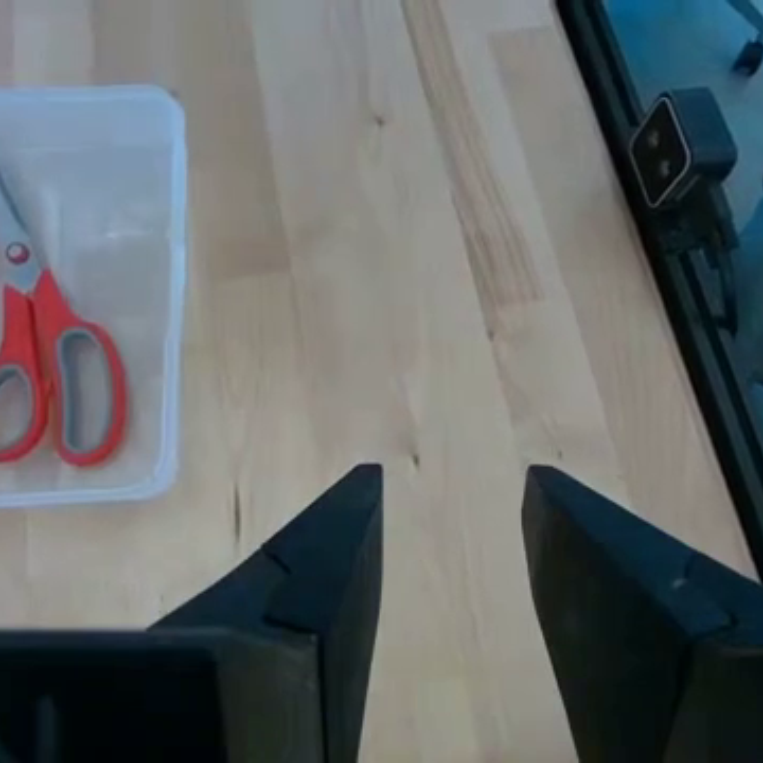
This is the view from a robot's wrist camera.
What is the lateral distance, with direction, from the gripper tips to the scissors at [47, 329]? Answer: 18.2 cm to the left.
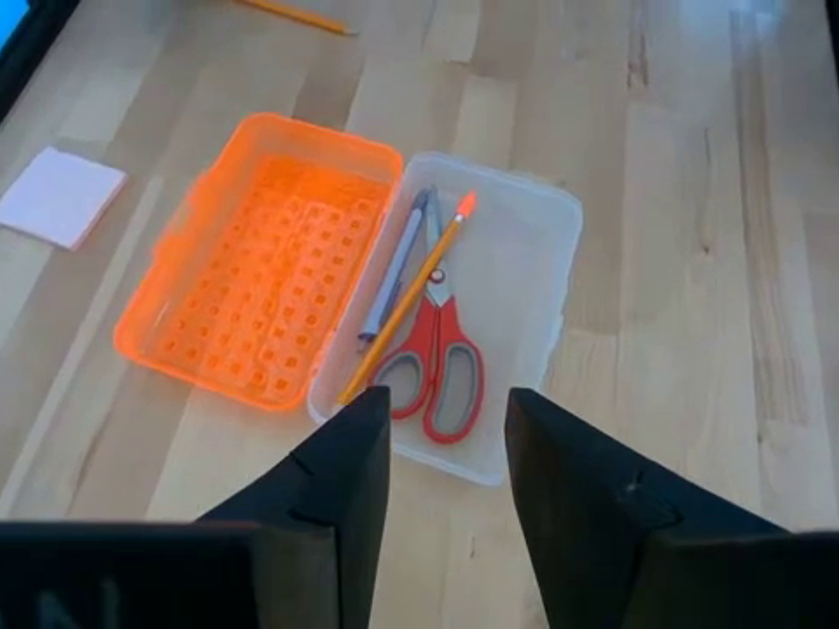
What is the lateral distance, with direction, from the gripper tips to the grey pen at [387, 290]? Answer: 1.9 cm to the left.
